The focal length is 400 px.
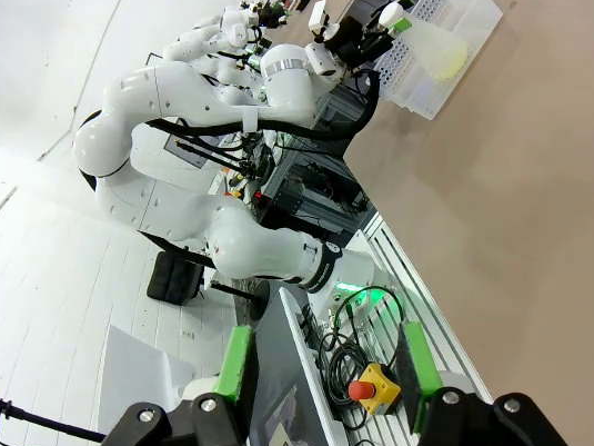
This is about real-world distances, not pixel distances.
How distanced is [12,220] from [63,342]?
117.8 centimetres

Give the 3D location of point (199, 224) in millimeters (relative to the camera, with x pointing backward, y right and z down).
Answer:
(-765, -190, 1)

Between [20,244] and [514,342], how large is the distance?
113.31 inches

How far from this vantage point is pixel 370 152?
882 millimetres

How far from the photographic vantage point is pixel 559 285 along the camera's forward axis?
1.273ft

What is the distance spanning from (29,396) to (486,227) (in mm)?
2001

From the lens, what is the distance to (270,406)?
98.4 cm

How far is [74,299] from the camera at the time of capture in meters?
2.224

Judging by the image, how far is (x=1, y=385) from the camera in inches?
56.49

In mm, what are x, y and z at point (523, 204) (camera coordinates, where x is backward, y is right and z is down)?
(-474, 299, -28)

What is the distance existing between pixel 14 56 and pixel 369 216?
3950 mm

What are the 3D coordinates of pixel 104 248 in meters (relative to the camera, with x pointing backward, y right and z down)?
(-2.830, -1.468, 0.181)

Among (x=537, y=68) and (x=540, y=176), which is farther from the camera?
(x=537, y=68)

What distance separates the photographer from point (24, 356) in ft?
5.441

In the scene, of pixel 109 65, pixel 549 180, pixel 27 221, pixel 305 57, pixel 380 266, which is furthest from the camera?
pixel 109 65

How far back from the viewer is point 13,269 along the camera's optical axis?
208.6cm

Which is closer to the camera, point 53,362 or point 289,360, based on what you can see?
point 289,360

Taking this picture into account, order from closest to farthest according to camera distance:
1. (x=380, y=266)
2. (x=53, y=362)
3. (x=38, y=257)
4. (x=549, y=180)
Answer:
(x=549, y=180), (x=380, y=266), (x=53, y=362), (x=38, y=257)

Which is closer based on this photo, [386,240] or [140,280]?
[386,240]

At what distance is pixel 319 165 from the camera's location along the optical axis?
7.449 ft

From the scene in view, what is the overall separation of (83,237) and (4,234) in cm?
64.4

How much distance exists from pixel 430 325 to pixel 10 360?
6.481ft

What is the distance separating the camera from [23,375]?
156.7 cm
